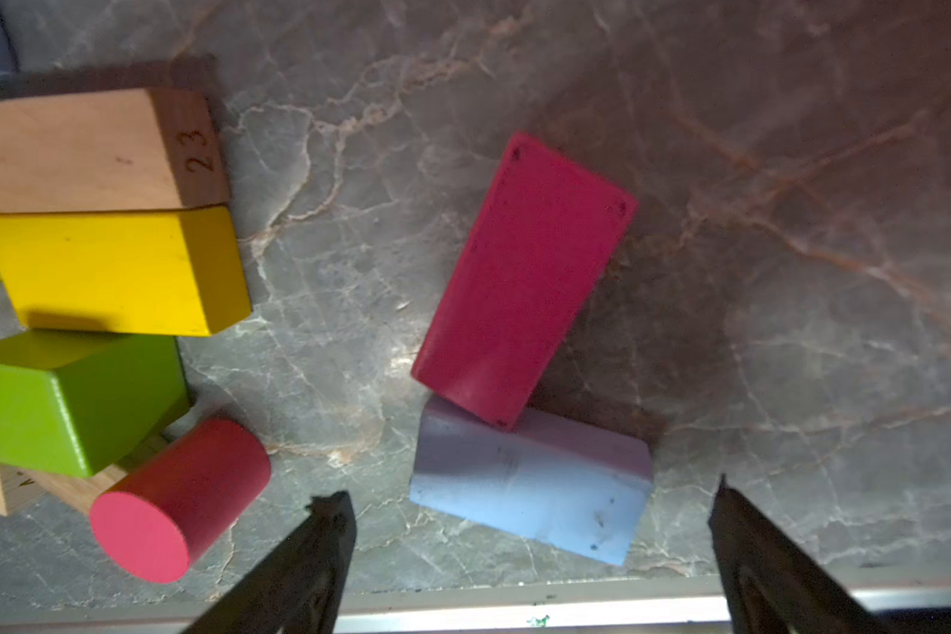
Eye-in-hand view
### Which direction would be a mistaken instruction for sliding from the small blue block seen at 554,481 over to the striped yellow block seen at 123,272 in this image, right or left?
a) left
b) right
b

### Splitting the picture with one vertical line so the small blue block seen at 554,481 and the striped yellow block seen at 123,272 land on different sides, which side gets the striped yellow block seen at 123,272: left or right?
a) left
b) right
a

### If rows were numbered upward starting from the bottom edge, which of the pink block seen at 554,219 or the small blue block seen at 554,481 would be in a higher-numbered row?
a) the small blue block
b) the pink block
b

